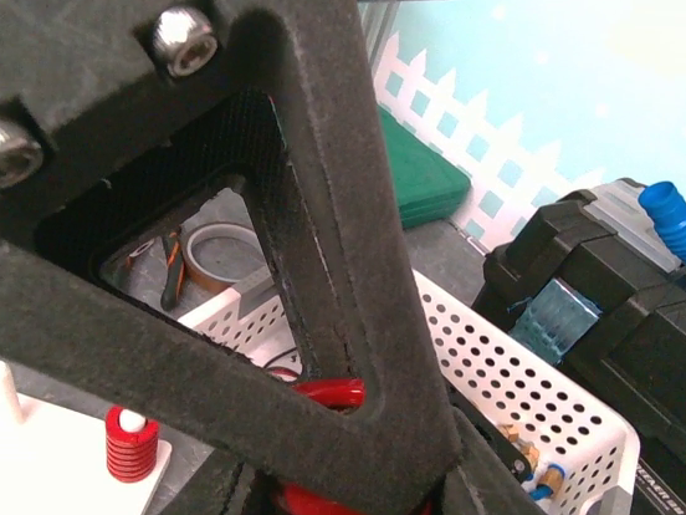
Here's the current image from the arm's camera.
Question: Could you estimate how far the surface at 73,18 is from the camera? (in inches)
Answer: 1.8 inches

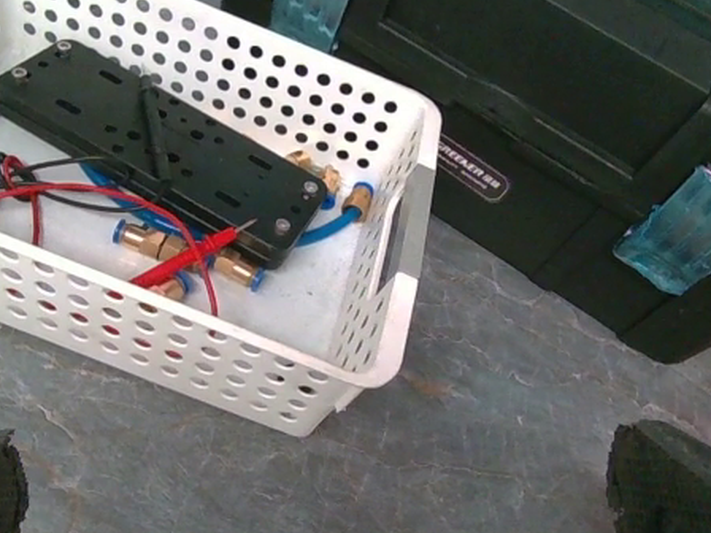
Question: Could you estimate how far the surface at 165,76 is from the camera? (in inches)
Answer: 15.6 inches

